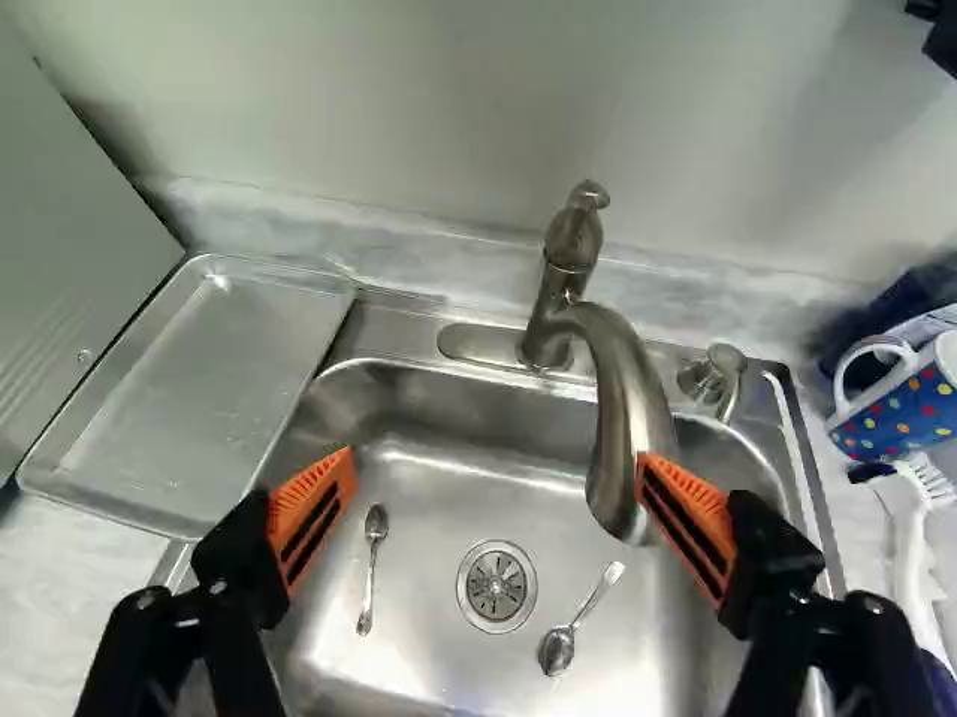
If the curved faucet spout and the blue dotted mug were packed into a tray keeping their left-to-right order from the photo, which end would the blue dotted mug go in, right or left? right
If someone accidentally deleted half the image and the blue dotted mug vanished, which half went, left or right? right
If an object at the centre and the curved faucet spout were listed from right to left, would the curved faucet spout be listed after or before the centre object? before
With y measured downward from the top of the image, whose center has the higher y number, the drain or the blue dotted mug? the drain
